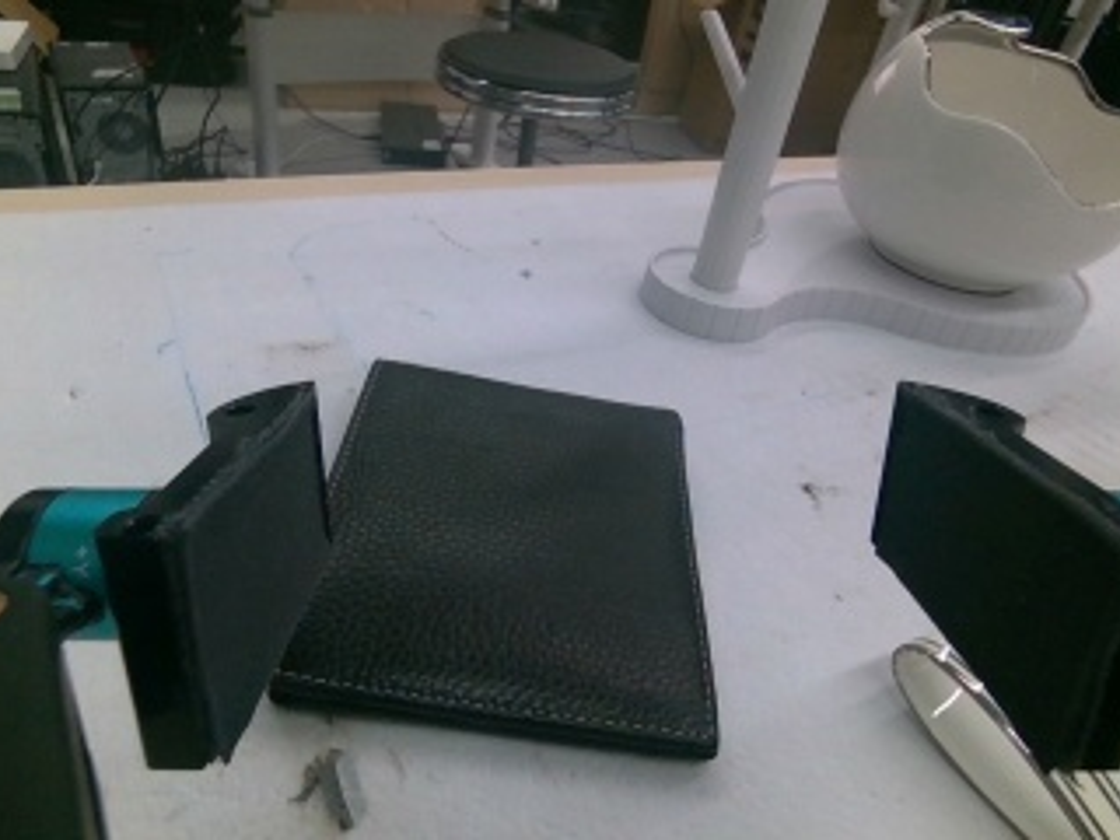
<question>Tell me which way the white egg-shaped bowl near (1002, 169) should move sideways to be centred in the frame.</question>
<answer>left</answer>
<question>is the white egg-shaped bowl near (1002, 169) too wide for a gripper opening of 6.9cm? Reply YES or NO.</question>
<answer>YES.</answer>
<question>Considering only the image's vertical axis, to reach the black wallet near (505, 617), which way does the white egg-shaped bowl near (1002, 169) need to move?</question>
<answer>down</answer>
